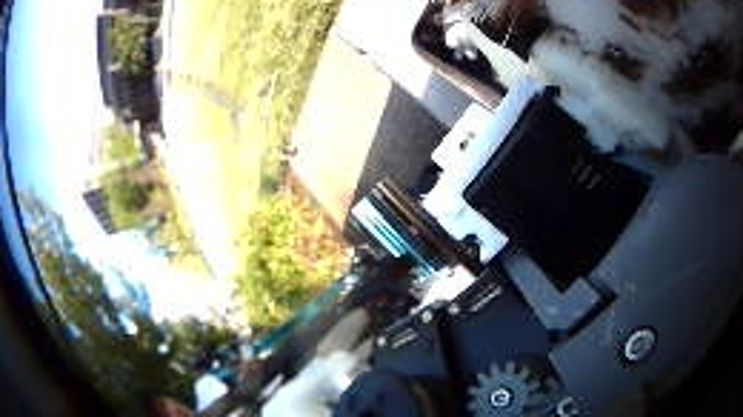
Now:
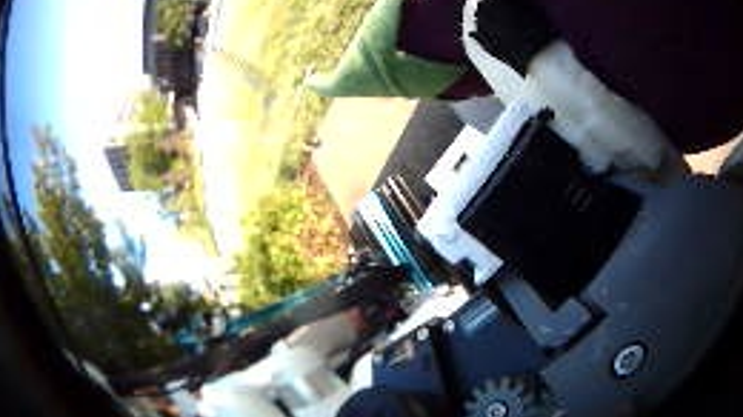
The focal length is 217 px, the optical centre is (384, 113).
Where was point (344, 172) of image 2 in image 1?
[325, 177]
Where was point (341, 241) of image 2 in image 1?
[336, 242]
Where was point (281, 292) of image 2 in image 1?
[290, 305]
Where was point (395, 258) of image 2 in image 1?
[395, 250]
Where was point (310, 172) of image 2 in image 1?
[291, 181]
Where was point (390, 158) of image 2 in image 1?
[368, 157]
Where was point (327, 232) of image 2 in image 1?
[320, 236]
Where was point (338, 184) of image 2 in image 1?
[322, 188]
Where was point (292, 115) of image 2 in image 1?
[264, 127]
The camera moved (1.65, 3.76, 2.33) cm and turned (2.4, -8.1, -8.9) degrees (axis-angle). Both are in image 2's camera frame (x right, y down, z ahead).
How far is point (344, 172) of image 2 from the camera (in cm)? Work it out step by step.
Match in image 1: (325, 177)
Lens distortion: small
Without the rotation = (325, 177) rotated by (-2.4, 8.1, 8.9) degrees = (347, 177)
Parallax in y = 177 - 172 = 5 px, too small to triangulate
Estimated depth ~ 177.4 cm
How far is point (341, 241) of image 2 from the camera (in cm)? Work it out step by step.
Match in image 1: (336, 242)
Lens distortion: too large to triangulate
Estimated depth ~ 186.7 cm
